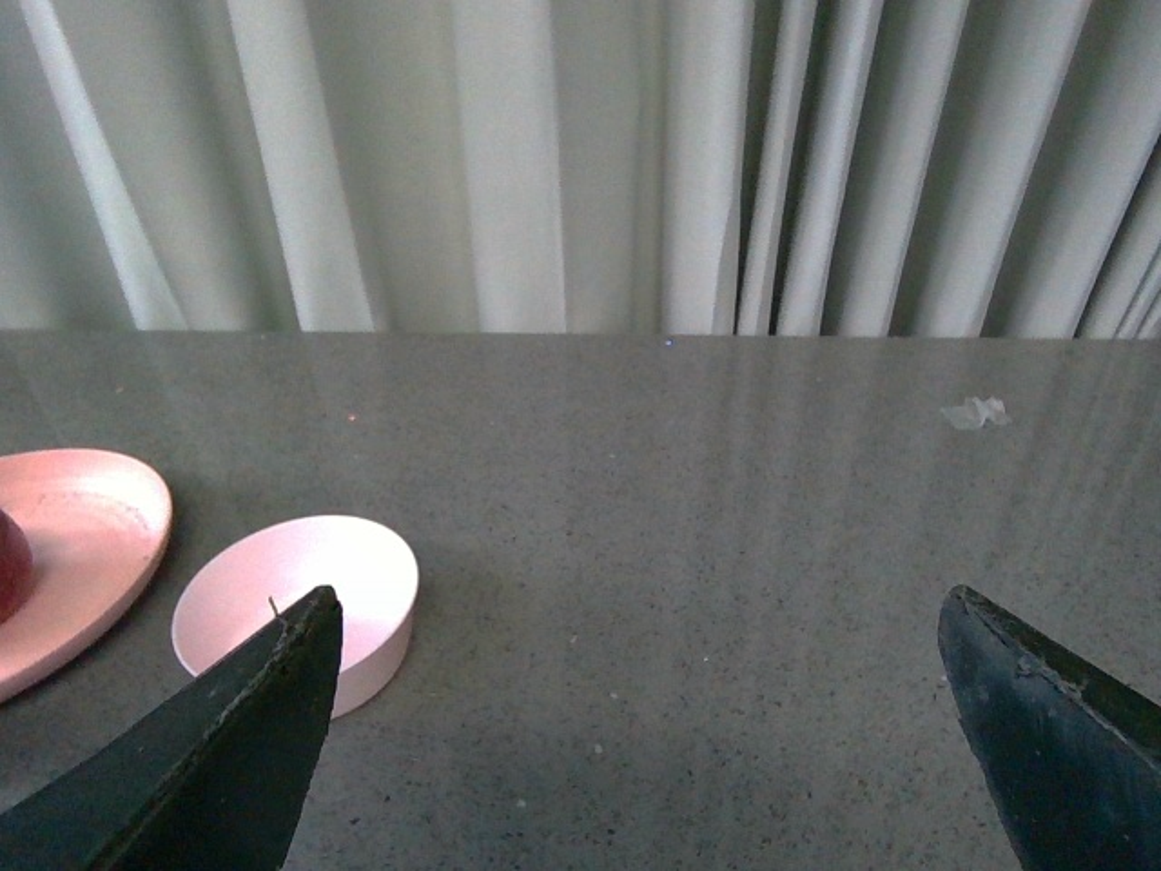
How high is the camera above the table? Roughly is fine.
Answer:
Around 30 cm.
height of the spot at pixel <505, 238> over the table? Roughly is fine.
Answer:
Around 10 cm.
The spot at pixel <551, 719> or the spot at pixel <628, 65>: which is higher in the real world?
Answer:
The spot at pixel <628, 65>.
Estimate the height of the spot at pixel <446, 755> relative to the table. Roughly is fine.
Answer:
Around 0 cm.
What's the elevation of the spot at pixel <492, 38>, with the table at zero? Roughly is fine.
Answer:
Around 27 cm.
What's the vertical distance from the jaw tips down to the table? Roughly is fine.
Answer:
Around 23 cm.
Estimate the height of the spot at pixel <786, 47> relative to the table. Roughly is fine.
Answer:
Around 26 cm.
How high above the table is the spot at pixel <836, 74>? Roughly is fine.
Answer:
Around 24 cm.
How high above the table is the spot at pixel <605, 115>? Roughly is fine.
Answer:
Around 21 cm.
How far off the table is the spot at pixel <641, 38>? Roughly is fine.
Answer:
Around 26 cm.
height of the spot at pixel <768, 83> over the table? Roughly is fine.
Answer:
Around 23 cm.
